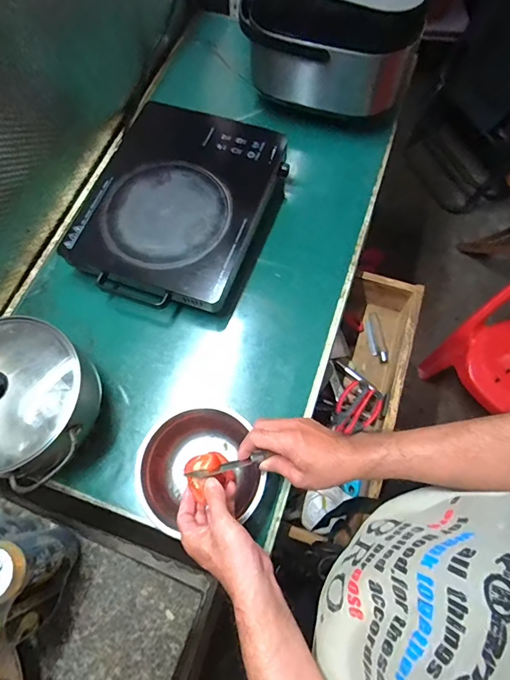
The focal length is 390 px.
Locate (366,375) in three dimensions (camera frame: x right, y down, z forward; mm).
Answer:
(238, 76, 840)

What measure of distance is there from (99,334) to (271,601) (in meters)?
0.494

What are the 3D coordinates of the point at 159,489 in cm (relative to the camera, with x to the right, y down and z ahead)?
(-13.9, 21.6, 57.0)

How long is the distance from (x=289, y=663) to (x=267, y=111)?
0.998m

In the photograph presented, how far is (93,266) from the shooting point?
70.6 centimetres

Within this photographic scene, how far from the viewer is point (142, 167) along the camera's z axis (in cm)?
77.0

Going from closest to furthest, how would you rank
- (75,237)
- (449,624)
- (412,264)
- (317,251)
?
(449,624) < (75,237) < (317,251) < (412,264)

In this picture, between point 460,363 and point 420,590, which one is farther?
point 460,363

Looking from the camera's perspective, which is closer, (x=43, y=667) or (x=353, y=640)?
(x=353, y=640)

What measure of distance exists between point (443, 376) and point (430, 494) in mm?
1193

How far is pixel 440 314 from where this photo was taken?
1633mm

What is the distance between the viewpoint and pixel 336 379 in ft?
2.640

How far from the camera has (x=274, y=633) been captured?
373 millimetres

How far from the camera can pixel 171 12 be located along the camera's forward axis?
0.949m

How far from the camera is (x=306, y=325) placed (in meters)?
0.711

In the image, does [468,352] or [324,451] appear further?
[468,352]

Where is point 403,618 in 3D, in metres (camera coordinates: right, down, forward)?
(0.117, 0.220, 0.311)

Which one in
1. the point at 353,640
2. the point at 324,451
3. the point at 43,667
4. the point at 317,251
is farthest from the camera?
the point at 317,251

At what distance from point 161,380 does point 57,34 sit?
2.116ft

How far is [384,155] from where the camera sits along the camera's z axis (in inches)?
34.31

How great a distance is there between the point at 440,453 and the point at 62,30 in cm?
91.7

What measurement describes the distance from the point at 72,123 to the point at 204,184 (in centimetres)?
30.2

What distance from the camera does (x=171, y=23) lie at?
97.7cm
